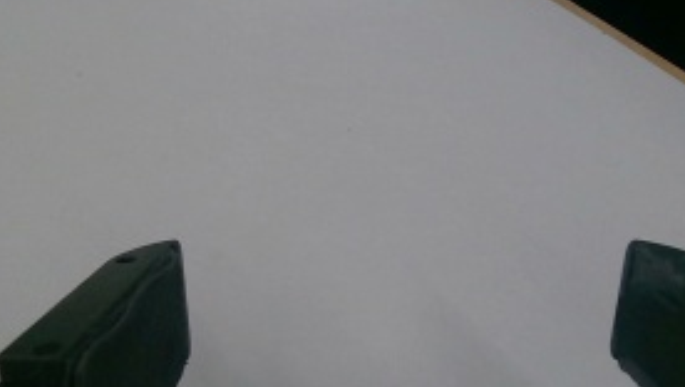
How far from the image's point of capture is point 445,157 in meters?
0.224

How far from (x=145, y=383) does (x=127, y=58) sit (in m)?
0.171

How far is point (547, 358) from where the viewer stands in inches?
6.27

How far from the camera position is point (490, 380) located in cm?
14.8

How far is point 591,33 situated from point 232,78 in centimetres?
29.0

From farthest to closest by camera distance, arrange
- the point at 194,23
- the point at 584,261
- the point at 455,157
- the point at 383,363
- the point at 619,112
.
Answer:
1. the point at 619,112
2. the point at 194,23
3. the point at 455,157
4. the point at 584,261
5. the point at 383,363

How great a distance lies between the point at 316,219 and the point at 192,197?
0.040m

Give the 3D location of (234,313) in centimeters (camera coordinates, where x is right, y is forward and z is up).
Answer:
(-2.9, 14.3, -3.2)

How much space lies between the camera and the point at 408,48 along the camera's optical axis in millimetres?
290

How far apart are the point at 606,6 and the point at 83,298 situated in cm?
160.3

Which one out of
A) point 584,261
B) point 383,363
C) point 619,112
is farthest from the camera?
point 619,112

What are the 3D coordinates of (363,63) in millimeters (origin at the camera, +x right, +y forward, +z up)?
(10, 264, 62)

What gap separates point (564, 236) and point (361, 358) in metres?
0.108

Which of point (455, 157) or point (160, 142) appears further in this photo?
point (455, 157)

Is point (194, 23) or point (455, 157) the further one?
point (194, 23)

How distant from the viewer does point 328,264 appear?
164 mm

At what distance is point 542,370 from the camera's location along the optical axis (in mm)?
156

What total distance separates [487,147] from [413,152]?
4.1 centimetres

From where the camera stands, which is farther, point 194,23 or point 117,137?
point 194,23

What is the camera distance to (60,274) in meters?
0.138

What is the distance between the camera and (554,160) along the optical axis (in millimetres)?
247

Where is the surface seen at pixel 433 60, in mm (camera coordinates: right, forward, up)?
(48, 288, 69)

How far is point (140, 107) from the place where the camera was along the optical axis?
0.641ft
